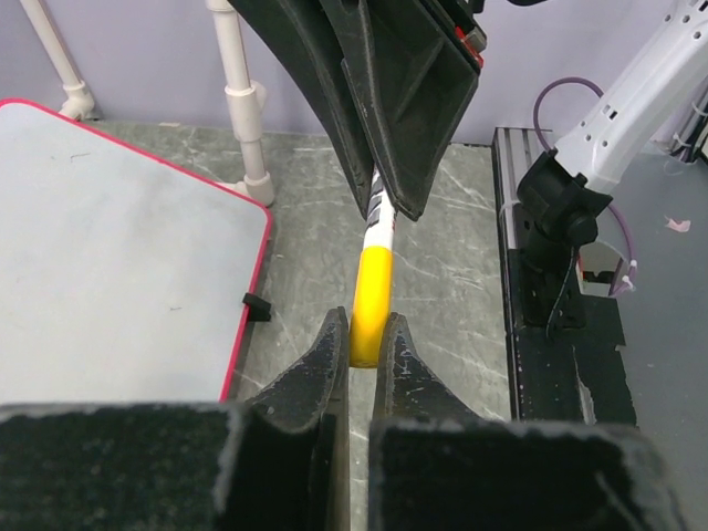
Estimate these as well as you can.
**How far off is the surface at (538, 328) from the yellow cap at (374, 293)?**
434 millimetres.

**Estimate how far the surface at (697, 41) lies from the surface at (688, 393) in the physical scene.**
339 millimetres.

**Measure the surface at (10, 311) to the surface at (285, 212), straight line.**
336 millimetres.

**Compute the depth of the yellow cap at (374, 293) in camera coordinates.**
148 millimetres.

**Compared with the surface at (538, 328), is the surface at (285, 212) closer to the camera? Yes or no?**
No.

